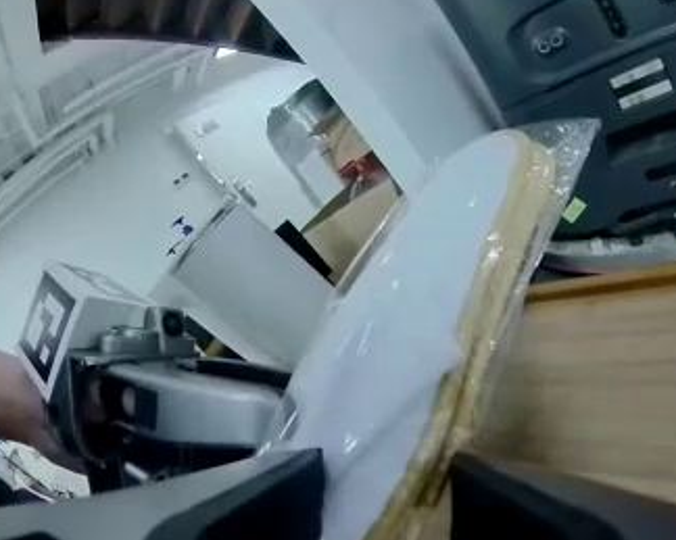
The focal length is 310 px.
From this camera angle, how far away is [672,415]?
4.14 inches

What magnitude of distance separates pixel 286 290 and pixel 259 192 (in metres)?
3.23

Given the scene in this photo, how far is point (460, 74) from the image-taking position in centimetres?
79.4

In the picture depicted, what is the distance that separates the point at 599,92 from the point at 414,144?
36.5 cm

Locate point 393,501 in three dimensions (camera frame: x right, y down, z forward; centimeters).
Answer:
(1.4, 6.5, 7.4)

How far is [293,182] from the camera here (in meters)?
3.53

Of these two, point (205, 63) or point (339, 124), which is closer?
point (339, 124)

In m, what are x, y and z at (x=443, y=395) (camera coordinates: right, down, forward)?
(0.030, 0.036, 0.083)

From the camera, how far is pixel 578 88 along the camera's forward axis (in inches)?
16.83

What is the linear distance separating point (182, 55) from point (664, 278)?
3.61 meters

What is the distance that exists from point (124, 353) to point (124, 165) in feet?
11.45

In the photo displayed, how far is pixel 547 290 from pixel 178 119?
12.492 feet

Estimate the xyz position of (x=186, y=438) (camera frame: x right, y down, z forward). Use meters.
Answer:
(-0.072, 0.075, 0.129)

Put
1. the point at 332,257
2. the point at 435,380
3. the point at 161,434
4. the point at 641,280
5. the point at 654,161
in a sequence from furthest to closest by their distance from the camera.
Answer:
1. the point at 332,257
2. the point at 654,161
3. the point at 641,280
4. the point at 161,434
5. the point at 435,380

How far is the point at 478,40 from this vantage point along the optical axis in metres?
0.52

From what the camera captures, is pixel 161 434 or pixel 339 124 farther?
pixel 339 124

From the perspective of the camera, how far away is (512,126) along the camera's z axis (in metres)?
0.58

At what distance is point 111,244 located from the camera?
2.69 meters

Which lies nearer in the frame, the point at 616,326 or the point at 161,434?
the point at 161,434

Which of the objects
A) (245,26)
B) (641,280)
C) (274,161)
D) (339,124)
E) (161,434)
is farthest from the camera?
(274,161)

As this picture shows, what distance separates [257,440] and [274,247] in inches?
10.24

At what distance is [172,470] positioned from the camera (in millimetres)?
165

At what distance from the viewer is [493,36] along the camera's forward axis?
1.581ft
